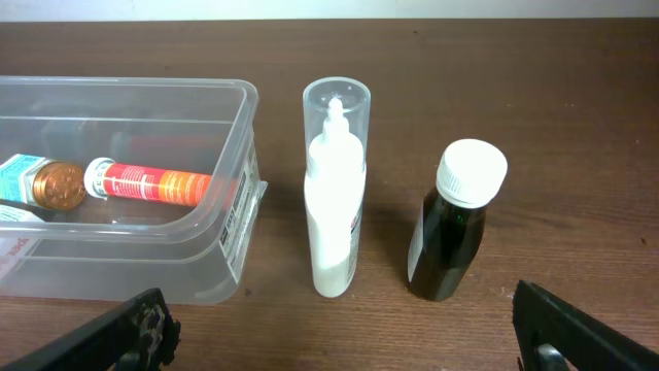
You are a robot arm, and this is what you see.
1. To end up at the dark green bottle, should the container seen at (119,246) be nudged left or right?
Right.
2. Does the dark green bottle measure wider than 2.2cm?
Yes.
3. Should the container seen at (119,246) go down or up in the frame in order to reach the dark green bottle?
Up.
